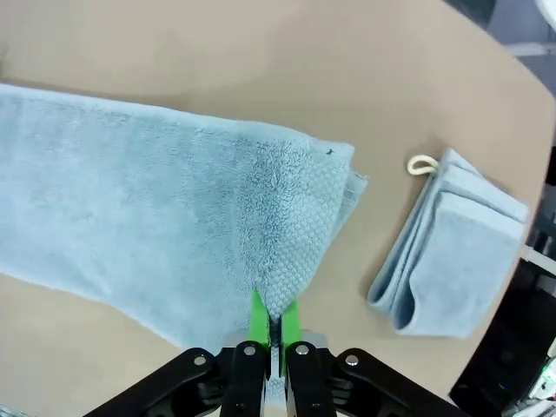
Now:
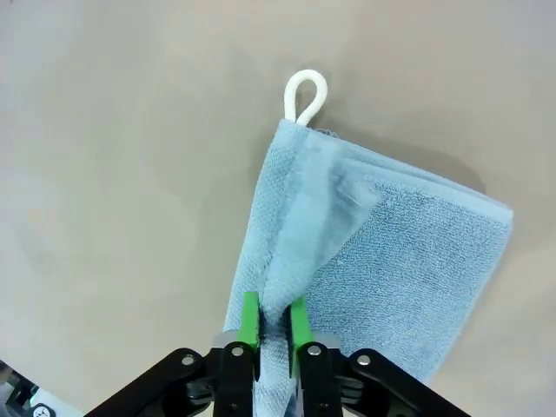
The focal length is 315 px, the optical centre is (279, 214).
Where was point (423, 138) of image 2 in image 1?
[55, 73]
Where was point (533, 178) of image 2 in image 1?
[162, 82]
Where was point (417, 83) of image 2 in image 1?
[53, 37]
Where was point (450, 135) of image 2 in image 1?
[74, 66]
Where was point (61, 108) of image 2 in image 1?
out of view
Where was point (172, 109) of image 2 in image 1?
out of view
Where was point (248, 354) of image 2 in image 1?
on the gripper
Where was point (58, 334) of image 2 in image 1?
out of view
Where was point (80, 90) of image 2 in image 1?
out of view
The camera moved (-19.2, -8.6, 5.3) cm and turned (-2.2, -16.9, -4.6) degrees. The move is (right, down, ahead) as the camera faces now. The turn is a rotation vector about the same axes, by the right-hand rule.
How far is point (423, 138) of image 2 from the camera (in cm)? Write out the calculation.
In image 1: (55, 73)
Lens distortion: too large to triangulate
Depth by eye ≈ 17.0 cm
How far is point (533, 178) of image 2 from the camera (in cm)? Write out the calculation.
In image 1: (162, 82)
Lens distortion: too large to triangulate
Depth by eye ≈ 16.7 cm
